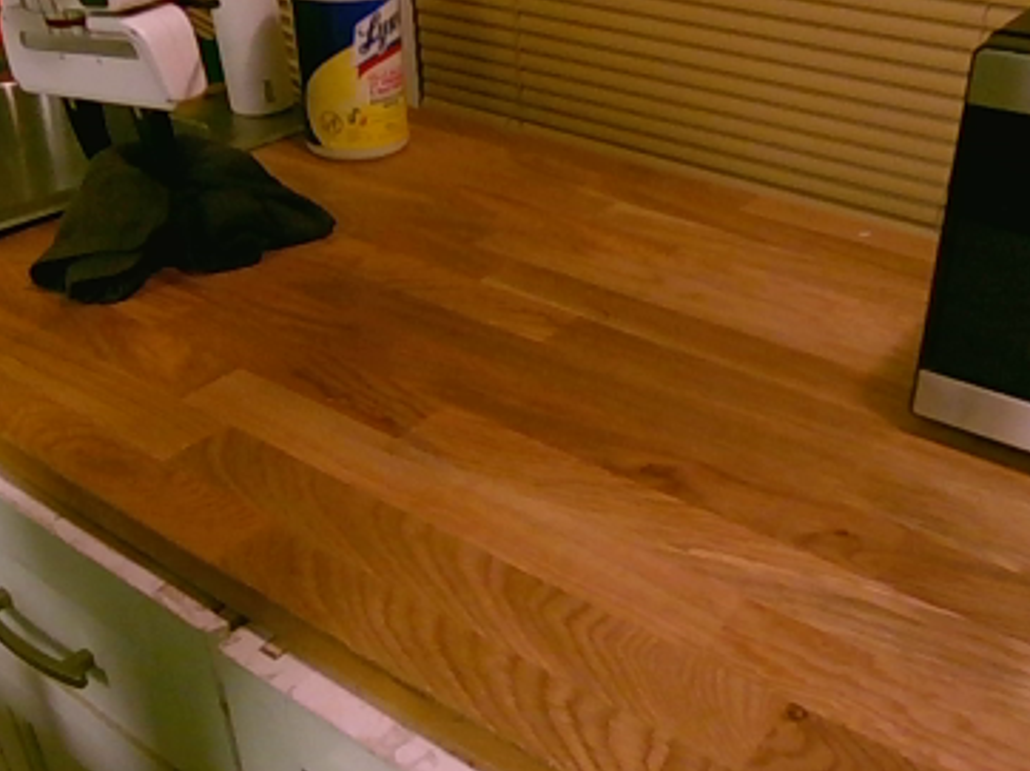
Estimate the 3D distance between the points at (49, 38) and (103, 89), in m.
0.06
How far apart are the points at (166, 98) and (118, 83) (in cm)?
5.4
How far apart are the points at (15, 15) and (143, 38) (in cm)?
15.5
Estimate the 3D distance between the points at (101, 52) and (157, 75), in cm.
6.8
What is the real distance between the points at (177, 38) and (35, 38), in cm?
14.8
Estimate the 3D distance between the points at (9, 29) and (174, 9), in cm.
16.9
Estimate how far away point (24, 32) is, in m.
0.91
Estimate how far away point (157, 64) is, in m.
0.84
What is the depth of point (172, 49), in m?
0.85
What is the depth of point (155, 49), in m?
0.84
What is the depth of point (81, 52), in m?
0.89
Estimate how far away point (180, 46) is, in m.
0.85
